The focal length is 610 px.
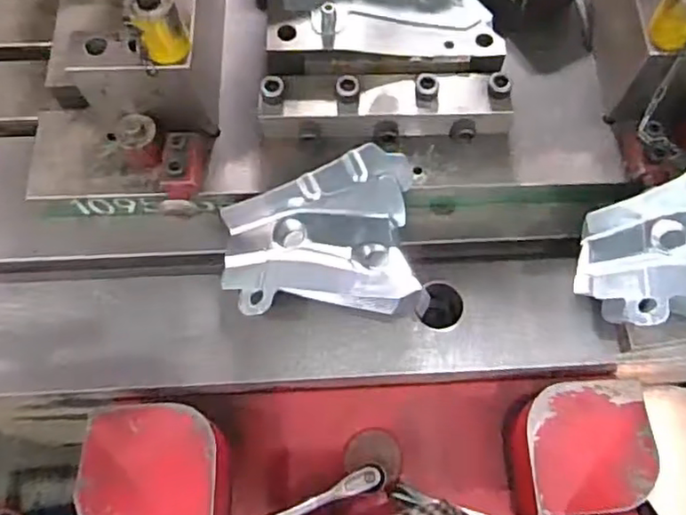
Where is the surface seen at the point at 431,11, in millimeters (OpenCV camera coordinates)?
(93, -256, 632)

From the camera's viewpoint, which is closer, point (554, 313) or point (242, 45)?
point (554, 313)

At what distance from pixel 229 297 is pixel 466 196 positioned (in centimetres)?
27.1

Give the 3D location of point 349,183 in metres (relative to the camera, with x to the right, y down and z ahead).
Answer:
(0.007, -0.072, 0.594)

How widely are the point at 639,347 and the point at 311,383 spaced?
0.324 meters

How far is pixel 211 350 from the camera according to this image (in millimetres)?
608

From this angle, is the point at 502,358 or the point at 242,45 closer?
the point at 502,358

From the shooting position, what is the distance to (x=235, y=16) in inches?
27.40

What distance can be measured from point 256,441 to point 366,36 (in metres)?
0.426

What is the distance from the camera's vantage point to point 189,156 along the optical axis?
61.3 cm

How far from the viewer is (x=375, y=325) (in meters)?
0.614

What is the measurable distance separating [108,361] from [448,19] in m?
0.492

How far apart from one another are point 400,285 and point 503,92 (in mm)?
224

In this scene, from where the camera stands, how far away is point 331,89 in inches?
23.97

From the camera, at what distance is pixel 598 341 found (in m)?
0.604

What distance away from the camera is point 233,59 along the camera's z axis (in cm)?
67.2

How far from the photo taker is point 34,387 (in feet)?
2.029

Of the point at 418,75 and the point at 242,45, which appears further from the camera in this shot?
the point at 242,45

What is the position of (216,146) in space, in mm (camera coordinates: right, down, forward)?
(-129, -114, 636)

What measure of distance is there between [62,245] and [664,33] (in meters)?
0.627

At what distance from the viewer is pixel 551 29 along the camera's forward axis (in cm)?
65.5
